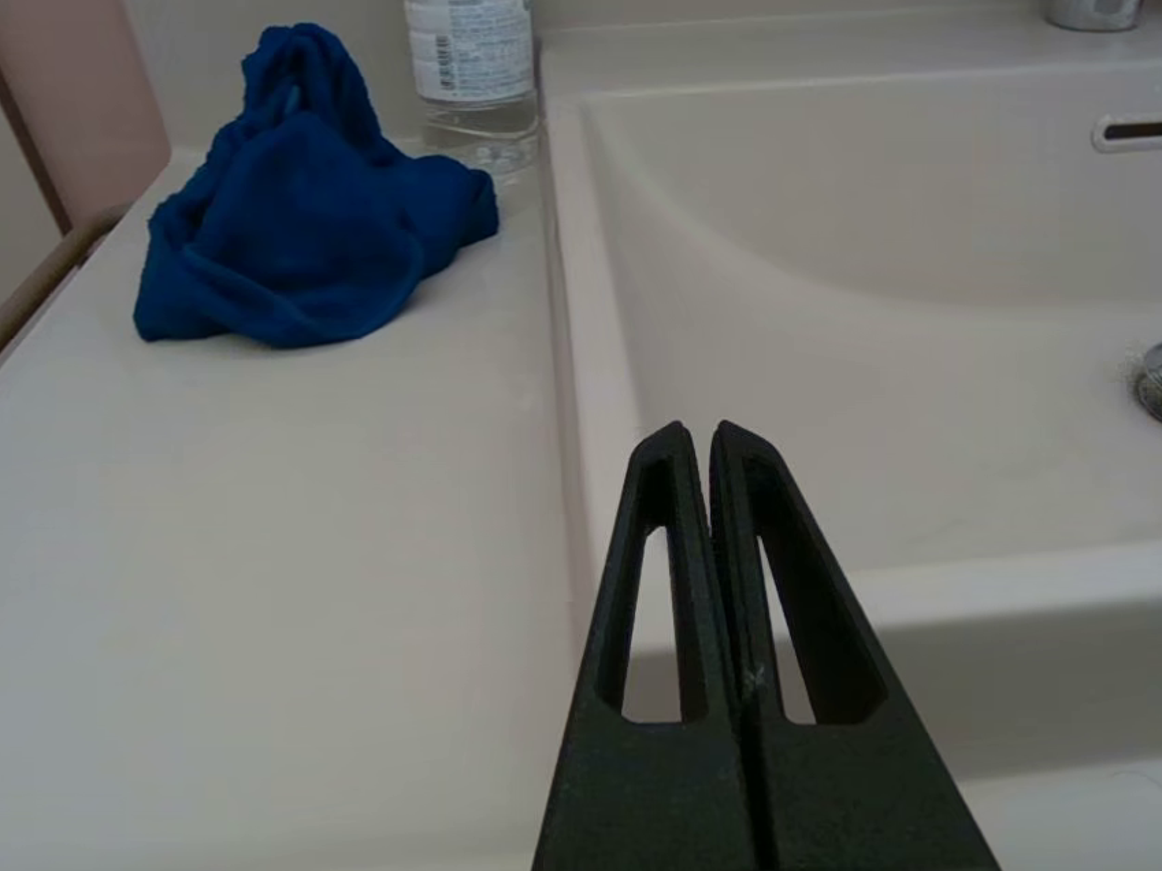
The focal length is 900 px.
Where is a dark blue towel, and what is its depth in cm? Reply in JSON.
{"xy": [314, 219], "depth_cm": 34.8}
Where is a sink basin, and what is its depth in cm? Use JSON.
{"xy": [879, 271], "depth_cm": 46.4}
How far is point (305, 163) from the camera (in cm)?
34.4
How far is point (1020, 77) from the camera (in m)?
0.435
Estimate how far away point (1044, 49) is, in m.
0.456
